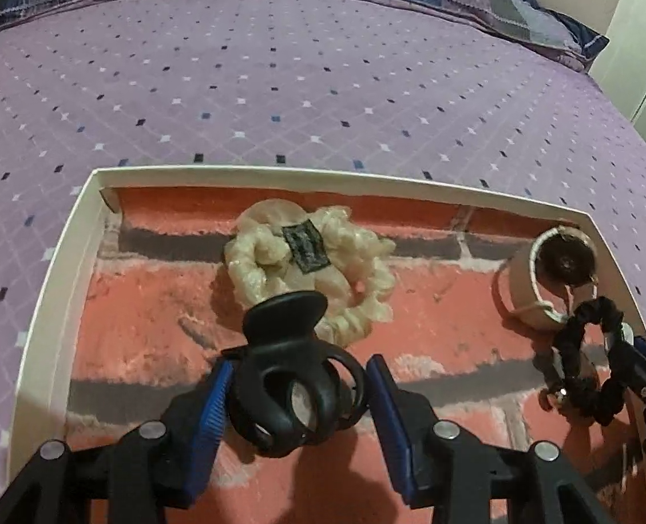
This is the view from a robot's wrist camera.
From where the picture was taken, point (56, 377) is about 104 millimetres away.
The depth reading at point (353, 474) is 120 millimetres.
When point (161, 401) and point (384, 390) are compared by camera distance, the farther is point (161, 401).
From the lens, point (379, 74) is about 339 millimetres away.
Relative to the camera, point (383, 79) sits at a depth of 330 millimetres.
